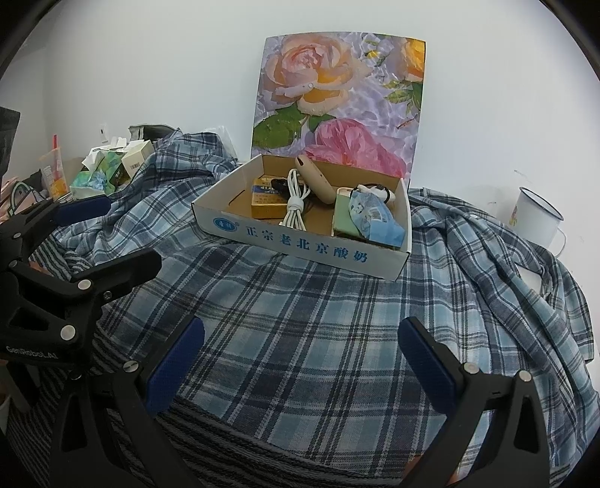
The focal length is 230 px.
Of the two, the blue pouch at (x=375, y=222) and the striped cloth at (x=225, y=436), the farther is the blue pouch.
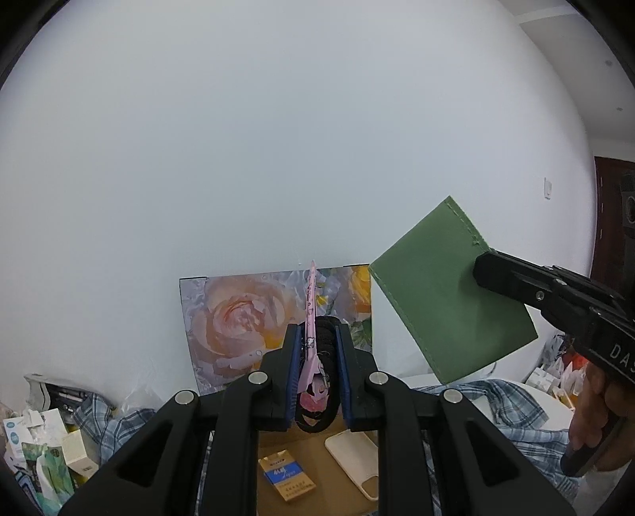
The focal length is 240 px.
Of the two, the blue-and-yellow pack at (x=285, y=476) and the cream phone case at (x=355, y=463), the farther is the cream phone case.
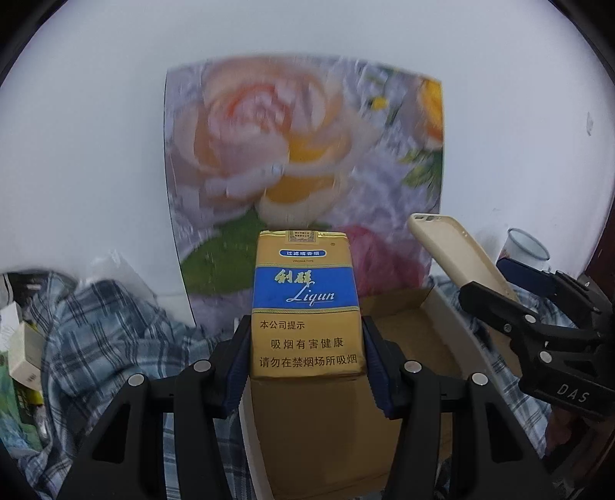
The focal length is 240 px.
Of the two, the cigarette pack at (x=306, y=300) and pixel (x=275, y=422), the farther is pixel (x=275, y=422).
